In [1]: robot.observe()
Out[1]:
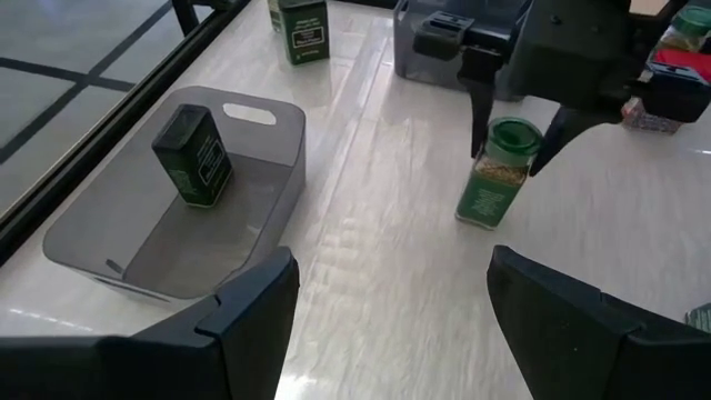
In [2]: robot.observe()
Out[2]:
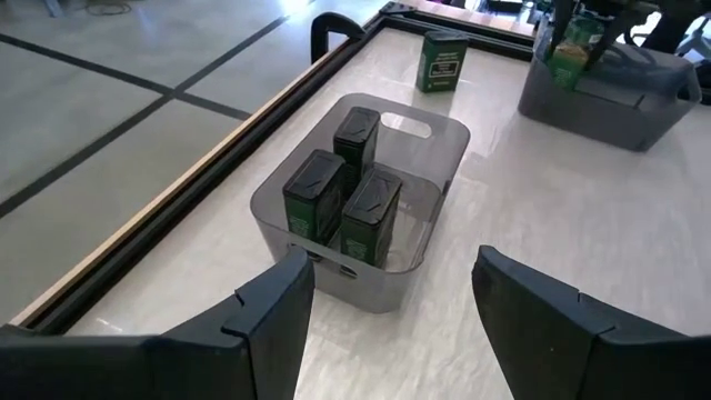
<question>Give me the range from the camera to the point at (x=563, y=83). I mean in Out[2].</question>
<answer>47 cm</answer>
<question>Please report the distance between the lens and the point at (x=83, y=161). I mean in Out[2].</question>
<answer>162 cm</answer>
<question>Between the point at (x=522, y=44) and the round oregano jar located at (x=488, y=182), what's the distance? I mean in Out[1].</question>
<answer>15 cm</answer>
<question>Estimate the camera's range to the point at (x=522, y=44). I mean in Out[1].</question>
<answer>20 cm</answer>
